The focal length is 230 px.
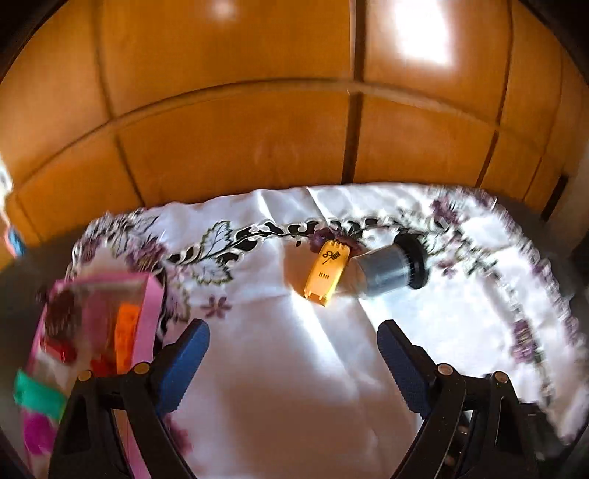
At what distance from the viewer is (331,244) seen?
0.697 ft

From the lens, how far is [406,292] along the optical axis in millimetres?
208

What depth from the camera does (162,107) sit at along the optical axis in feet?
0.760

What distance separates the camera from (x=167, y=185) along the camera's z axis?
329mm

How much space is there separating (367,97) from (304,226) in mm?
232

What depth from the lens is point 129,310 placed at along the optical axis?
5.75 inches

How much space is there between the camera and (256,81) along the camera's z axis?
239mm

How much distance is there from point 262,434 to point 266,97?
37.5 centimetres

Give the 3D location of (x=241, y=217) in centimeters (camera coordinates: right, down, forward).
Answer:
(-6.4, -5.0, 27.4)

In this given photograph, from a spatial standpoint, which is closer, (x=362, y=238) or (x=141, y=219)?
(x=362, y=238)

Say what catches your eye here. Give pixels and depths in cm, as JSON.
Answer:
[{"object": "wooden panelled wall", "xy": [295, 111], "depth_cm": 28.1}, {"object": "white flowered cloth", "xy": [295, 369], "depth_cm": 15.8}, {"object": "pink tray", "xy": [145, 324], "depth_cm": 15.5}]

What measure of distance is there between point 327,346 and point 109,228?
367 millimetres

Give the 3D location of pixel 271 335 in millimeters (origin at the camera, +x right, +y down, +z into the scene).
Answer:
(-18, 63, 176)

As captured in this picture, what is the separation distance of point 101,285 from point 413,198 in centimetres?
44.1

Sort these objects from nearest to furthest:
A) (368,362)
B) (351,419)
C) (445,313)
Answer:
(351,419), (368,362), (445,313)

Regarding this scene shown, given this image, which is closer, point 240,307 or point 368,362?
point 368,362

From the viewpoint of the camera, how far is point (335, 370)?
157mm

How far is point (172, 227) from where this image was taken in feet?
0.893
